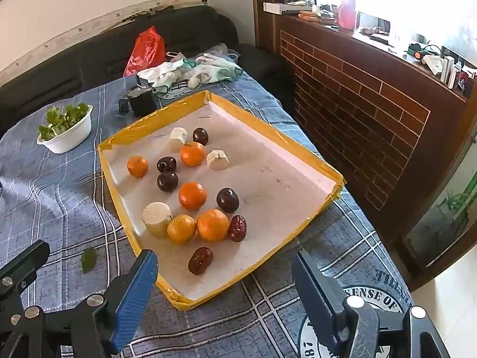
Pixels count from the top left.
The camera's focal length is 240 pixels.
<question>Always grabbing the rightmost remaining item in view, which of the orange at (213, 223) or the leaf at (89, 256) gets picked second?</question>
<answer>the leaf</answer>
<question>If this photo were mirrored left to right, would the leaf end up on the left half?</question>
<answer>no</answer>
